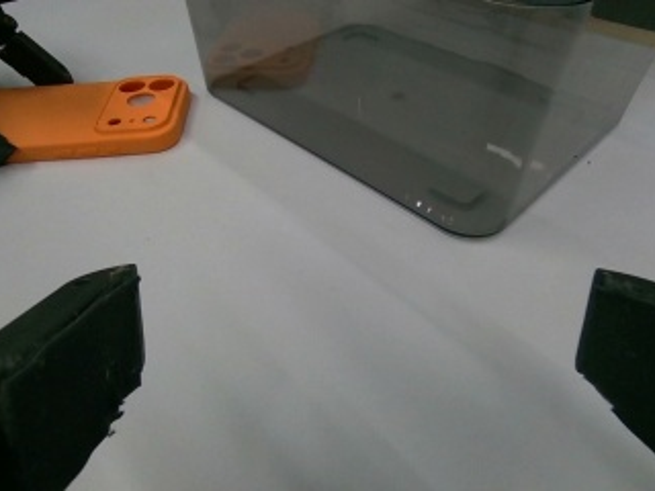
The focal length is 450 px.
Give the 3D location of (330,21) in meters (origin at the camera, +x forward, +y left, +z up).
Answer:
(0.183, -0.001, 0.093)

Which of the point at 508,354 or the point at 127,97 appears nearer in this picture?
the point at 508,354

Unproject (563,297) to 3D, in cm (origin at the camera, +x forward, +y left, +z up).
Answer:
(18.0, -9.4, -2.1)

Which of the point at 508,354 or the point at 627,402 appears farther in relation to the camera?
the point at 508,354

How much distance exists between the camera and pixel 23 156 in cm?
25.0

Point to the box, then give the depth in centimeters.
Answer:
[432, 93], 16.8 centimeters

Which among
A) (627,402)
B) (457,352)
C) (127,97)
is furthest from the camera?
(127,97)

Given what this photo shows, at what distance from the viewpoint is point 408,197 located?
0.21m

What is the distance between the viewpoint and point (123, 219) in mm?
218

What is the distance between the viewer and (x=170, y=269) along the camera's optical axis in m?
0.20

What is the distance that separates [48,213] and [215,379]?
0.14 m

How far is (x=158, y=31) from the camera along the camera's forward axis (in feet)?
1.25

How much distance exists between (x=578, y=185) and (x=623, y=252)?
0.05 meters

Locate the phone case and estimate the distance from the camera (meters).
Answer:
(76, 117), 0.262 meters

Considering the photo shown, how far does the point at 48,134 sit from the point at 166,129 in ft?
0.23

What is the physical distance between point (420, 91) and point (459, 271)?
0.247 feet

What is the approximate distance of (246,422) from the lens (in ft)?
0.48

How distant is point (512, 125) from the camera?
160mm

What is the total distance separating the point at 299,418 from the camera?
14.8 centimetres
